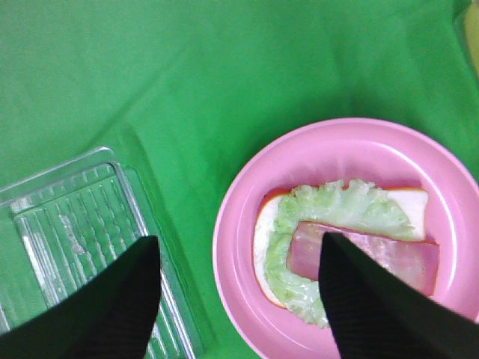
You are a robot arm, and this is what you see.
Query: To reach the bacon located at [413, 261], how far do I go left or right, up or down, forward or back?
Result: Reaching the bacon located at [413, 261] means the fingers travel 13.0 cm right, 9.2 cm down and 12.6 cm forward.
